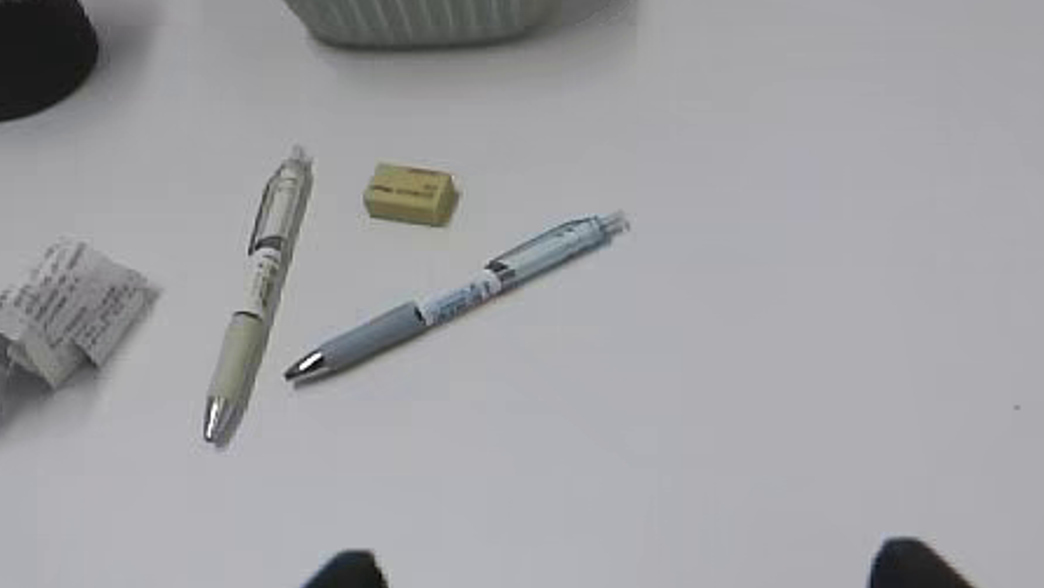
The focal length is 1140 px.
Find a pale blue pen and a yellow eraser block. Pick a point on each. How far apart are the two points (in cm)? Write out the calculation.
Pale blue pen: at (581, 237), depth ≈ 44.8 cm
Yellow eraser block: at (399, 193), depth ≈ 46.1 cm
Difference across the image ≈ 7.6 cm
Depth difference = 46.1 − 44.8 = 1.3 cm
Straight-line distance = √(difference across the image² + depth difference²) = √(7.6² + 1.3²) = 7.7 cm
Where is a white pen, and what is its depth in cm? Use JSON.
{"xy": [286, 197], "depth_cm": 46.6}
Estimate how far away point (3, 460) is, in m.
0.409
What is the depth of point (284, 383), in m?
0.422
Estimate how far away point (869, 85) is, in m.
0.500
